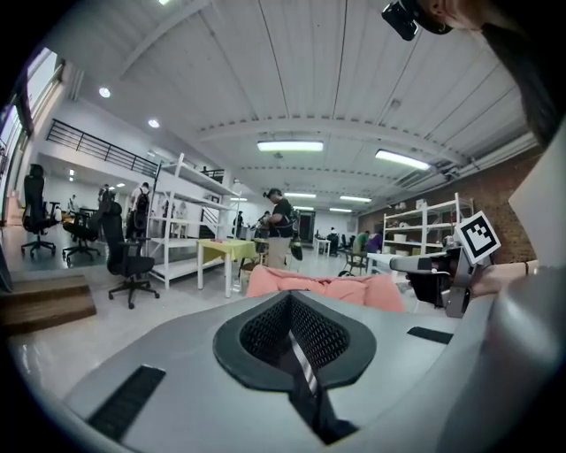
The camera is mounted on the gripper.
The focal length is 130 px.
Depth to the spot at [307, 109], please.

about 5.5ft

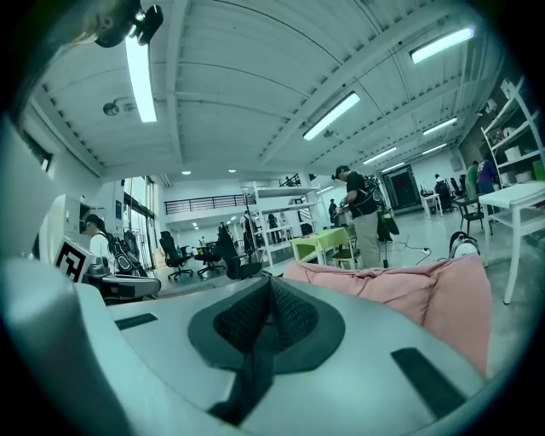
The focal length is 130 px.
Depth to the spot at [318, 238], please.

about 5.6ft

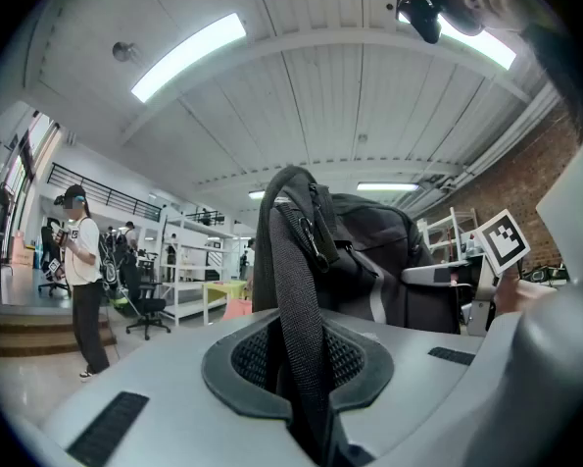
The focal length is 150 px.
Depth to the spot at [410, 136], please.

about 5.5ft

